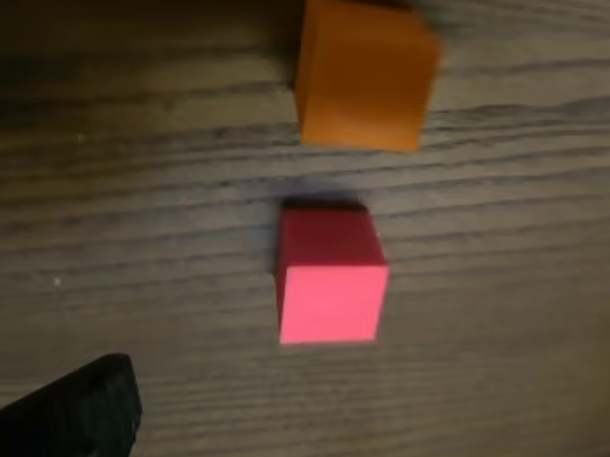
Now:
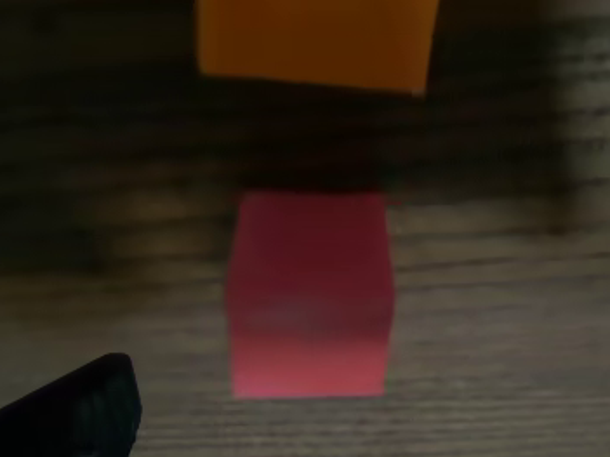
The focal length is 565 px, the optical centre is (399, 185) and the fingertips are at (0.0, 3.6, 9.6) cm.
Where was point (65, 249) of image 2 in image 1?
[150, 251]
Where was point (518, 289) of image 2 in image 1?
[453, 276]
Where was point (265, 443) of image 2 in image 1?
[266, 404]
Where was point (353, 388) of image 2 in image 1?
[356, 336]
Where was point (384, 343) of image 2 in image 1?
[377, 309]
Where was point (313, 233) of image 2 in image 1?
[332, 235]
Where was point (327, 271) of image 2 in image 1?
[345, 258]
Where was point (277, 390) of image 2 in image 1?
[308, 338]
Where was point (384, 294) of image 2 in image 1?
[379, 274]
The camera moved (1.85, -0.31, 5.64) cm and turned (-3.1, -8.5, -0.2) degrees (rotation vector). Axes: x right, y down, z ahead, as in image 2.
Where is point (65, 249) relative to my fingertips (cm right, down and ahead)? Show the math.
Match in image 1: (150, 251)
Lens distortion: small
Without the rotation = (150, 251) rotated by (3.1, 8.5, 0.2) degrees = (245, 217)
Parallax in x = 245 - 65 = 180 px
Pixels from centre = 245 - 399 = -154 px
Depth = (focal length * move right - pixels from centre * move ahead) / parallax = (565 * 1.85 - (-154) * 5.64) / 180 = (1045.25 - (-868.56)) / 180 = 1913.81 / 180 = 10.6 cm
Right of the camera = (x - centre x) * depth / focal length = (65 - 399) * 10.6 / 565 = -6.3 cm
Down from the camera = (y - centre y) * depth / focal length = (249 - 185) * 10.6 / 565 = 1.2 cm
Offset = (right, down, depth) - fingertips = (-6.3, 1.2, 10.6) - (0.0, 3.6, 9.6) = (-6.3, -2.4, 1.0) cm
Between the fingers? no
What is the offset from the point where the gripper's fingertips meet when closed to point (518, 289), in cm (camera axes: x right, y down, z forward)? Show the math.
Match in image 1: (453, 276)
Lens distortion: small
Without the rotation = (453, 276) rotated by (3.1, 8.5, 0.2) degrees = (538, 247)
Parallax in y = 247 - 289 = -42 px
Pixels from centre = 247 - 185 = 62 px
Depth = (focal length * move down - pixels from centre * move ahead) / parallax = (565 * (-0.31) - 62 * 5.64) / (-42) = (-175.15 - 349.68) / (-42) = -524.83 / (-42) = 12.5 cm
Right of the camera = (x - centre x) * depth / focal length = (518 - 399) * 12.5 / 565 = 2.6 cm
Down from the camera = (y - centre y) * depth / focal length = (289 - 185) * 12.5 / 565 = 2.3 cm
Offset = (right, down, depth) - fingertips = (2.6, 2.3, 12.5) - (0.0, 3.6, 9.6) = (2.6, -1.3, 2.9) cm
Between the fingers? no
